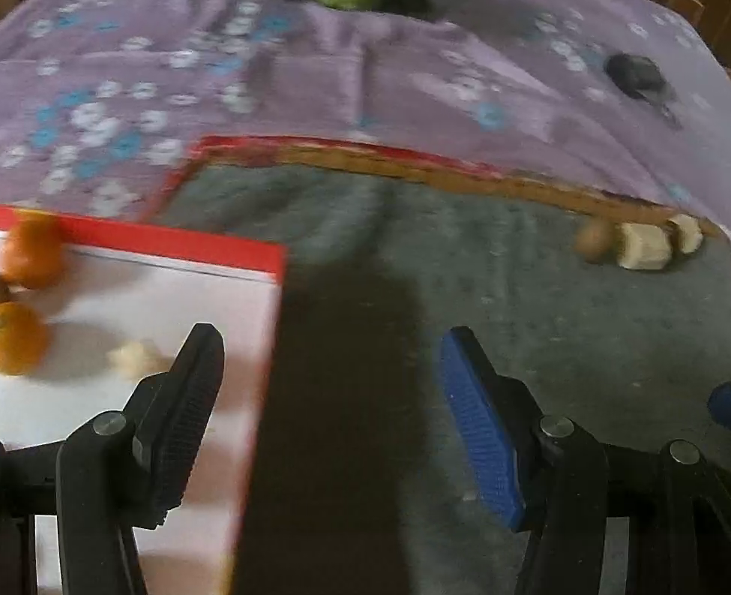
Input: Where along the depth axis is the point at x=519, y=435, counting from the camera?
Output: 8.1 centimeters.
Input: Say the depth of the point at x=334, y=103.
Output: Its depth is about 28.5 centimeters.
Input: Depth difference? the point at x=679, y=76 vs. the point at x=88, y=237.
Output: The point at x=679, y=76 sits 18.8 centimeters further back.
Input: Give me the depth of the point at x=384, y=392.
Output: Somewhere near 20.0 centimeters.
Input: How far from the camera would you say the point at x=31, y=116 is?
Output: About 25.4 centimeters from the camera.
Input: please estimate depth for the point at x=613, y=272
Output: 24.4 centimeters or so.
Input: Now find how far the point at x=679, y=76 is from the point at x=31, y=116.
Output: About 62.6 centimeters.
